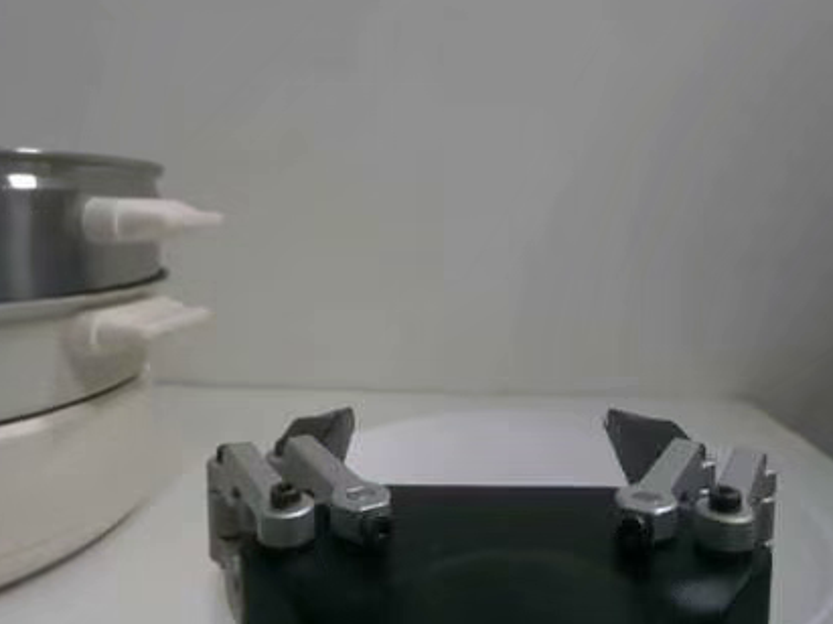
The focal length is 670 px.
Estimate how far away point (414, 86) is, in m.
0.681
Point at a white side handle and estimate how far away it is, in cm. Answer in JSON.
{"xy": [122, 219], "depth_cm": 33.9}
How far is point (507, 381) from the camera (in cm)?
71.8
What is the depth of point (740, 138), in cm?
69.4
